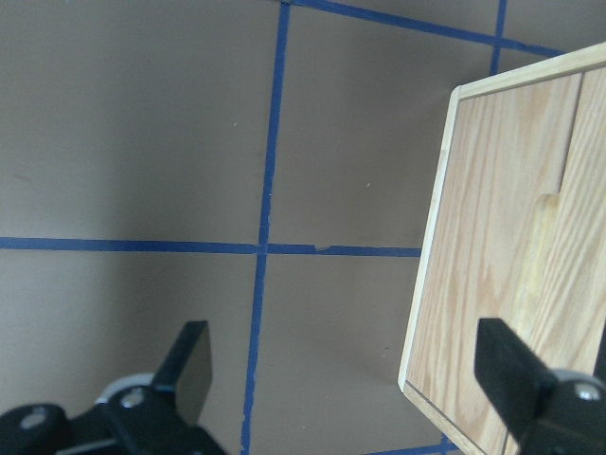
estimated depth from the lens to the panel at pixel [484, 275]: 39.2 centimetres
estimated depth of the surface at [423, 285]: 47.8 centimetres
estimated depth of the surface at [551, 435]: 8.0 centimetres
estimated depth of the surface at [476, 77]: 47.7 centimetres
